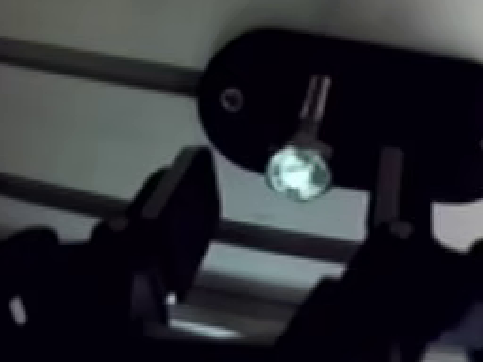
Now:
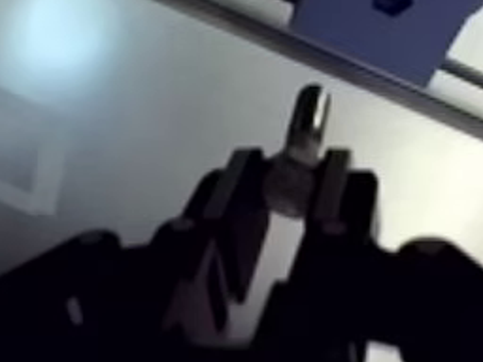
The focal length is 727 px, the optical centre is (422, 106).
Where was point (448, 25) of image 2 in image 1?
out of view
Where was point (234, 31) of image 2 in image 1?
out of view
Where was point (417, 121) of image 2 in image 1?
out of view
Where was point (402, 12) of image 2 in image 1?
out of view
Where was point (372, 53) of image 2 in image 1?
out of view
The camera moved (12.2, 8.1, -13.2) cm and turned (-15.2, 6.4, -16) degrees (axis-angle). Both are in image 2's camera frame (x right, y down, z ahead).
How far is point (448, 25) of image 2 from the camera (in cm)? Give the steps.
Same point in image 1: out of view, so can't triangulate
Depth: about 34.1 cm
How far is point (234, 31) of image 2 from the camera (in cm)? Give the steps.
Same point in image 1: out of view, so can't triangulate
Depth: about 40.3 cm
